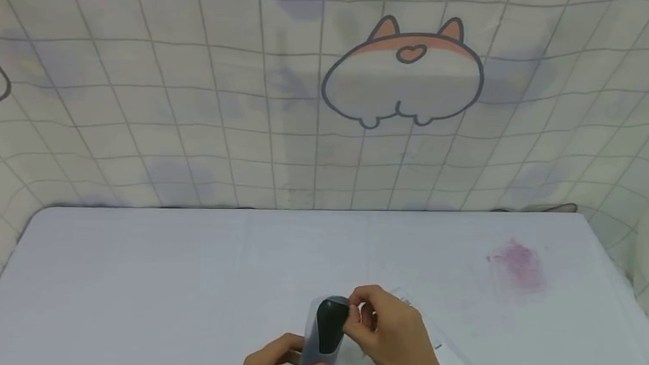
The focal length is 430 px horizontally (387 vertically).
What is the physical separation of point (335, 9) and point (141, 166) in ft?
1.410

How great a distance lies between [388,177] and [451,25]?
0.296m

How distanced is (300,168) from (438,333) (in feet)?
1.163

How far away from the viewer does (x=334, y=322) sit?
500 mm

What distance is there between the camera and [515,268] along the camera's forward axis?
0.713 metres

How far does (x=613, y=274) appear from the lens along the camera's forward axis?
2.306 ft

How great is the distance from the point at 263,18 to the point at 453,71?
0.244 meters

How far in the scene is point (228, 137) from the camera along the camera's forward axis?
64.9 centimetres

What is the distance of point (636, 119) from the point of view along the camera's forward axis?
654 millimetres

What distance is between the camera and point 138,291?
2.204 ft

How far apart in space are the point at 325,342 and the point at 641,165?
0.648 meters

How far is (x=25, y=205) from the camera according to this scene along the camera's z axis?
0.746 metres

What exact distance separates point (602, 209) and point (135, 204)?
2.888ft

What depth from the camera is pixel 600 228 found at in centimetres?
80.5

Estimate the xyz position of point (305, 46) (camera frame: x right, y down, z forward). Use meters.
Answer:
(-0.023, -0.179, 0.515)

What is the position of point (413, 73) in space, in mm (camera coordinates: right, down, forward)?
(114, -155, 548)

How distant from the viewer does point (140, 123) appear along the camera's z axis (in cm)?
63.7

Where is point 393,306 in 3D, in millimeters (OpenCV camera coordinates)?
(76, 152, 464)
